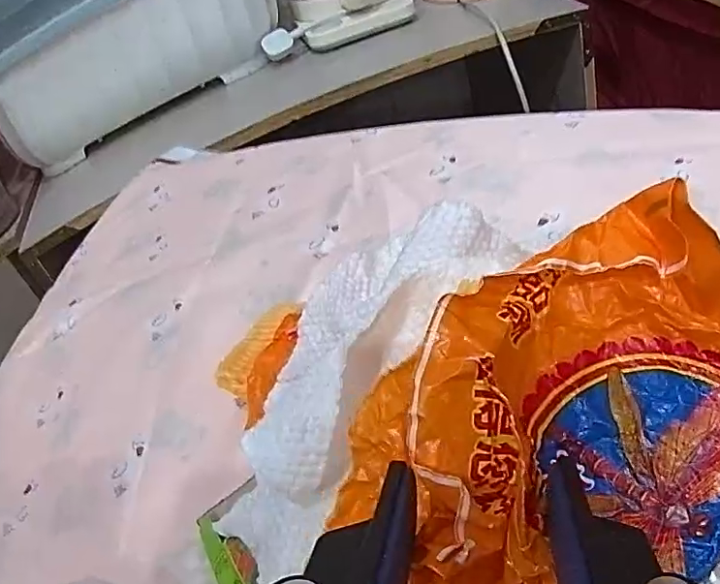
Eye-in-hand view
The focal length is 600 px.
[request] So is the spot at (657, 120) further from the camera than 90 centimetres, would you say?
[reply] no
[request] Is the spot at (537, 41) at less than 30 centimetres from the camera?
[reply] no
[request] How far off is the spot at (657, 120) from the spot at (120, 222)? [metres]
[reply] roughly 0.433 metres
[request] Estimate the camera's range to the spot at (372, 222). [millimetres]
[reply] 368 millimetres.
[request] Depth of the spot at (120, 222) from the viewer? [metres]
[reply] 0.496 metres from the camera.
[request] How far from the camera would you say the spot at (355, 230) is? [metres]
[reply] Around 0.366 metres.
